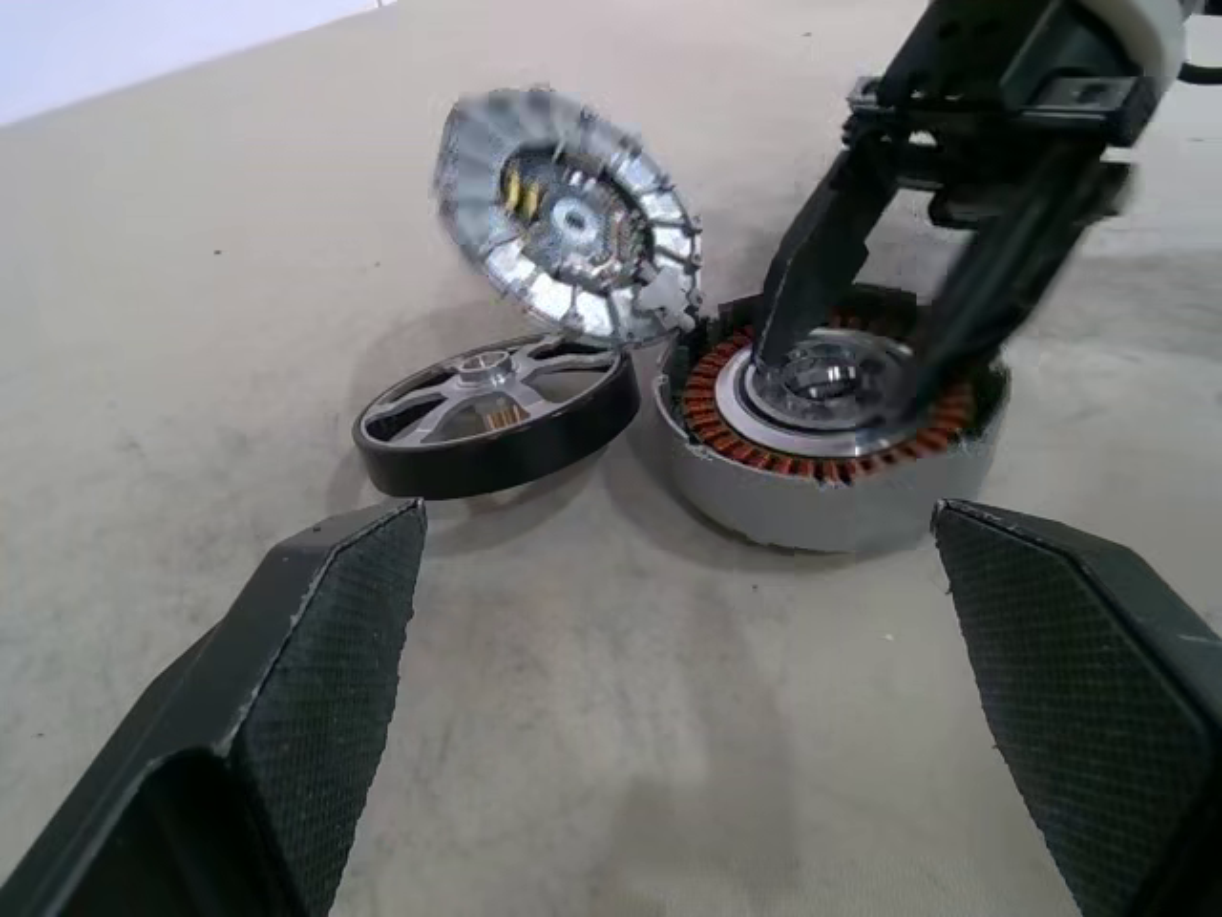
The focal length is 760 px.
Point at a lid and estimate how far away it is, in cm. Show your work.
Location: (558, 205)
Endpoints: (443, 134), (697, 304)
Span in the image = √((697 − 443)² + (304 − 134)²) = 306 px
Real span ≈ 8.5 cm
Distance from the camera = focal length × real span ÷ span in the image = 760 × 8.5 ÷ 306 = 21.1 cm
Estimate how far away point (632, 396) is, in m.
0.210
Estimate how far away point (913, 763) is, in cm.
14.9
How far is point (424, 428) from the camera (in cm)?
19.8
